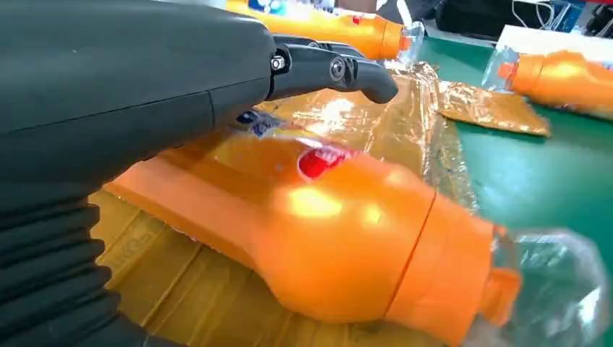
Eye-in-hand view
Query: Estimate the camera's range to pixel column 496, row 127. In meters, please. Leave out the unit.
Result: 0.339
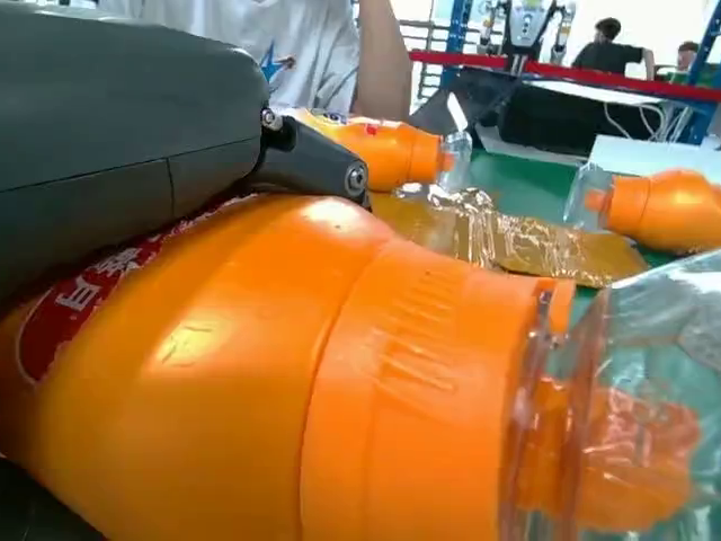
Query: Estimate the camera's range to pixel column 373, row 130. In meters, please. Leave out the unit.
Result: 0.489
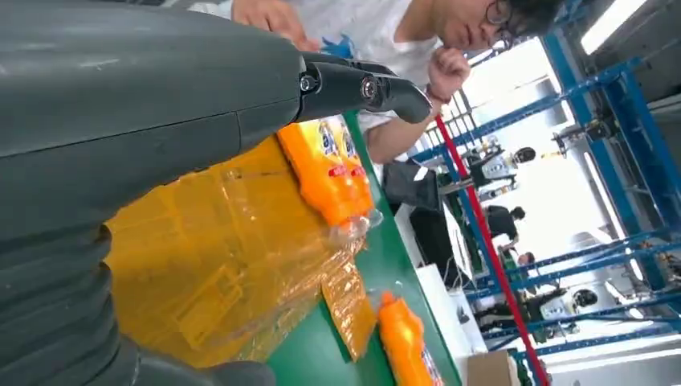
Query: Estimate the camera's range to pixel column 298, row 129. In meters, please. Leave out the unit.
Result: 0.480
